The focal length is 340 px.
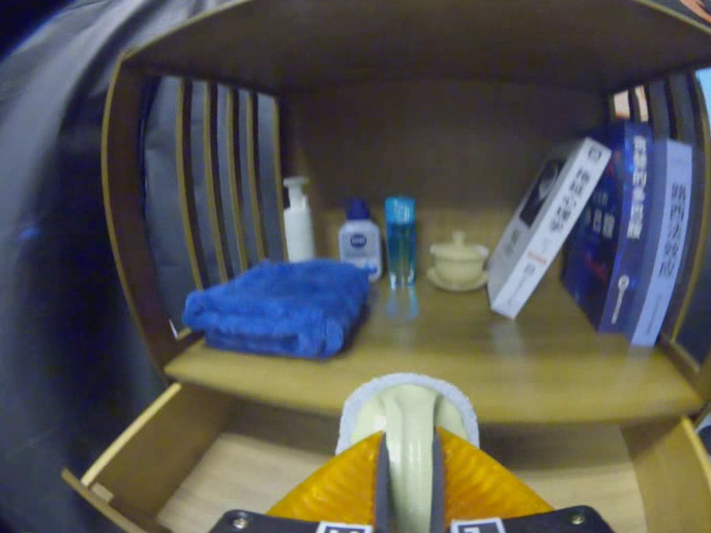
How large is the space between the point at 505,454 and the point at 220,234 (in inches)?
17.67

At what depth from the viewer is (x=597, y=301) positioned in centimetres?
31.1

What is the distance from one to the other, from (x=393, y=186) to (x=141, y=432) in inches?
19.97

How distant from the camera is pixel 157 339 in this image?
306 millimetres

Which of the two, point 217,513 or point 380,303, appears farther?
point 380,303

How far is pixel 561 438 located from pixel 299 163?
0.60 m

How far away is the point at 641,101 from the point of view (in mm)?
266

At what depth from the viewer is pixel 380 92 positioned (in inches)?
18.63

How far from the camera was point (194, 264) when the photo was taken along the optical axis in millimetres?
371

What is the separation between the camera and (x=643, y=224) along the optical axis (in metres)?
0.24

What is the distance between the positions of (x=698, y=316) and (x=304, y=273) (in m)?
0.43

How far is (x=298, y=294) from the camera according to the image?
33.8cm

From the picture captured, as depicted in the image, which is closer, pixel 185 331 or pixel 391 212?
pixel 185 331

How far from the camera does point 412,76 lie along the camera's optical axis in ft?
1.44

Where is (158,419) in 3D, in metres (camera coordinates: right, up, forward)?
(-0.213, -0.168, 0.272)

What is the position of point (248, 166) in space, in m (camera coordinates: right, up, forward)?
(-0.159, 0.170, 0.462)

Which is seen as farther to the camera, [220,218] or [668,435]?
[220,218]
